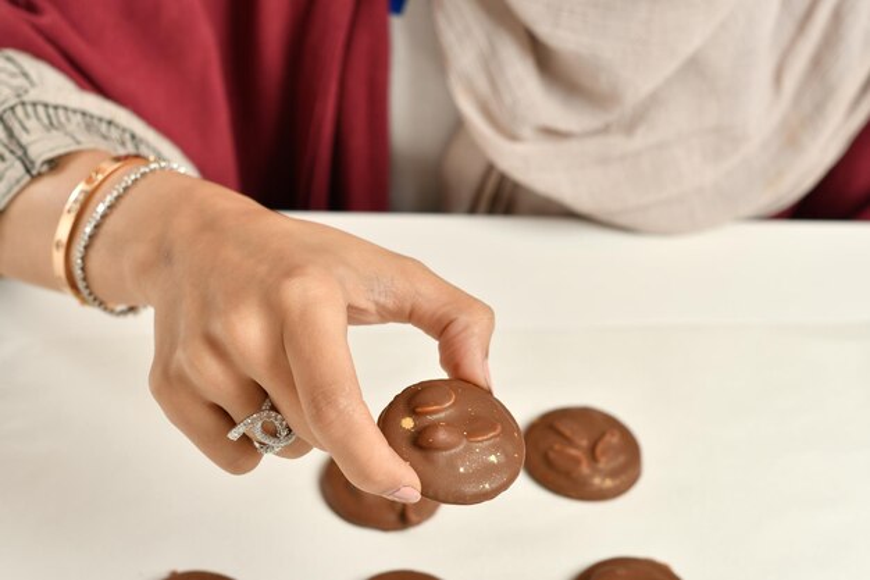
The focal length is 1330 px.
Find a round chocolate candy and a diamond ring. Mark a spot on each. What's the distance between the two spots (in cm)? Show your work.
Round chocolate candy: pixel (455, 440), depth: about 46.9 cm
Diamond ring: pixel (260, 434), depth: about 47.4 cm
Gap in the image plane: about 6.9 cm
Depth gap = 47.4 - 46.9 = 0.5 cm
Straight-line distance = sqrt(gap in the image plane^2 + depth gap^2) = sqrt(6.9^2 + 0.5^2) = 6.9 cm
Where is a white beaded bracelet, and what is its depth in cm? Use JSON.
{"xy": [96, 224], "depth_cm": 52.4}
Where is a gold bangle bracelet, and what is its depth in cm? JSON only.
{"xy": [74, 219], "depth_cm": 53.1}
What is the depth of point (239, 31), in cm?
66.6
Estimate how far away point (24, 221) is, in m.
0.553
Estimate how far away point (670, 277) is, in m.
0.664
